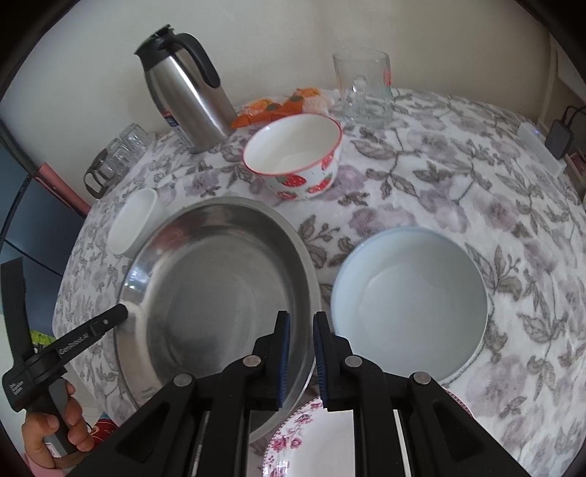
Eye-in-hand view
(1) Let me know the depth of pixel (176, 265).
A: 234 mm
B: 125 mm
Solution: A: 234 mm
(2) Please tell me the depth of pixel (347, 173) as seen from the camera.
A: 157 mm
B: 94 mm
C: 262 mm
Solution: C: 262 mm
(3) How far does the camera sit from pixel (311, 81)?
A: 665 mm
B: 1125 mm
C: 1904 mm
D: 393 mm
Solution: D: 393 mm
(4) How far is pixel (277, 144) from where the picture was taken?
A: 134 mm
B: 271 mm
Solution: B: 271 mm
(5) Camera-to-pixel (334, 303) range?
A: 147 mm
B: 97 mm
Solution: A: 147 mm
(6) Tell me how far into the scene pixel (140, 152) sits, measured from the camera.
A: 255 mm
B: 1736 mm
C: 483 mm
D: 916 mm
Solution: C: 483 mm
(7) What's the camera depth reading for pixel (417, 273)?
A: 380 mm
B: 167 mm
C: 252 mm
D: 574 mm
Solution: B: 167 mm
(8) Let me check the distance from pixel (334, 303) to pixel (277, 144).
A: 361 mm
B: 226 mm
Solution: B: 226 mm
